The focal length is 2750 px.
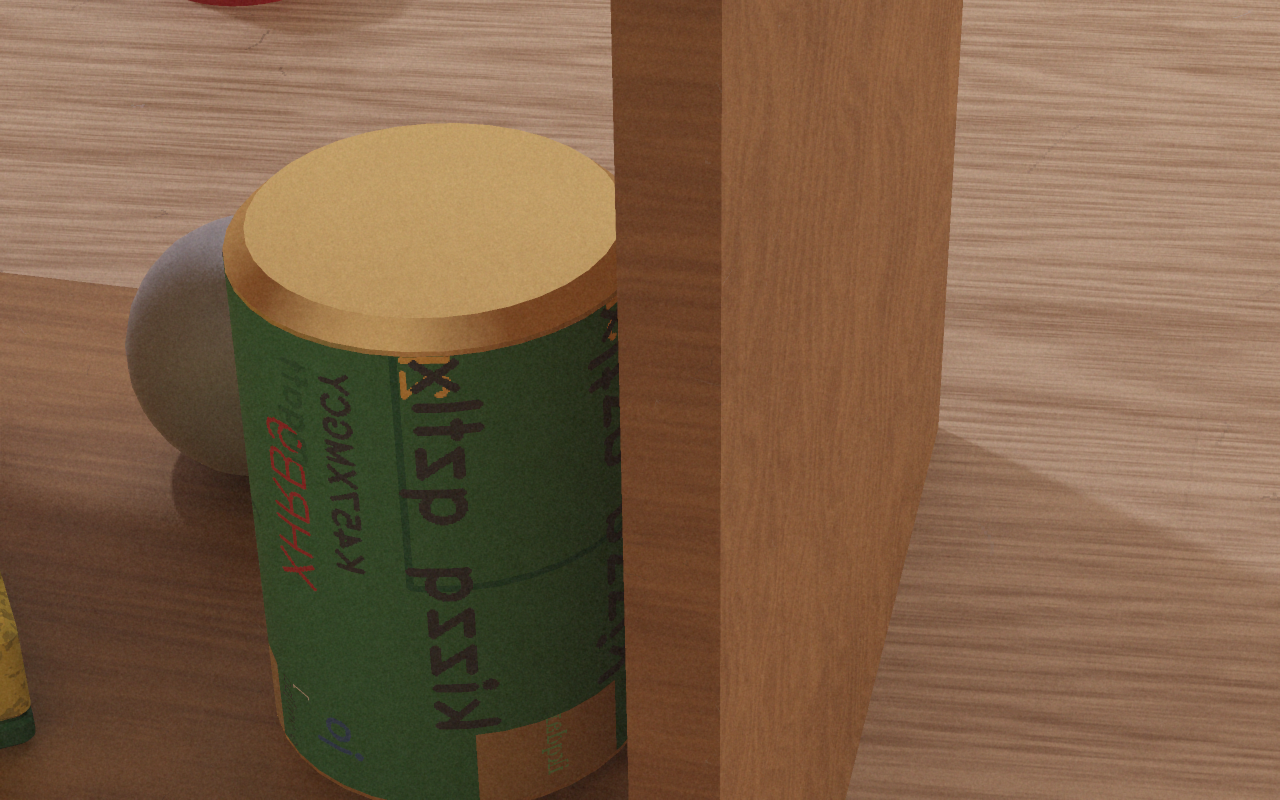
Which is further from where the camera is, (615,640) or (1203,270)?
(1203,270)

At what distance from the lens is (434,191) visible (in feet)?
1.589

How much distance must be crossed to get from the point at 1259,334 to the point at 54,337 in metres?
0.289

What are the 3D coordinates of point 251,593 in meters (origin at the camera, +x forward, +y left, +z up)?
(0.568, 0.080, -0.040)

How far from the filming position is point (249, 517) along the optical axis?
0.589m

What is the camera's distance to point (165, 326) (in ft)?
1.869

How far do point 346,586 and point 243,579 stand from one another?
95 mm

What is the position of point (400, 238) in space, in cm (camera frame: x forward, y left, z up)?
(47.1, 4.1, 2.8)

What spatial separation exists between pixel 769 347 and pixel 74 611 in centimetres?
24.0

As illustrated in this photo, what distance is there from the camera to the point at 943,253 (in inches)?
23.50

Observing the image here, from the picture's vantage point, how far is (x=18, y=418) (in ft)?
2.038

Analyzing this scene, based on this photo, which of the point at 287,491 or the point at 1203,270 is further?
the point at 1203,270

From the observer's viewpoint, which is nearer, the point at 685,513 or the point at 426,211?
the point at 685,513

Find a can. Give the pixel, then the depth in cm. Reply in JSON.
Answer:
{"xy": [436, 458], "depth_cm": 46.2}

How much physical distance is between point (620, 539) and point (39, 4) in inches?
15.72

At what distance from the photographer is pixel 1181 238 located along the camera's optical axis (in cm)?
70.2

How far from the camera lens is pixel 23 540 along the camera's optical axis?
584mm

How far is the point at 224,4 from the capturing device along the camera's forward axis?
2.687ft
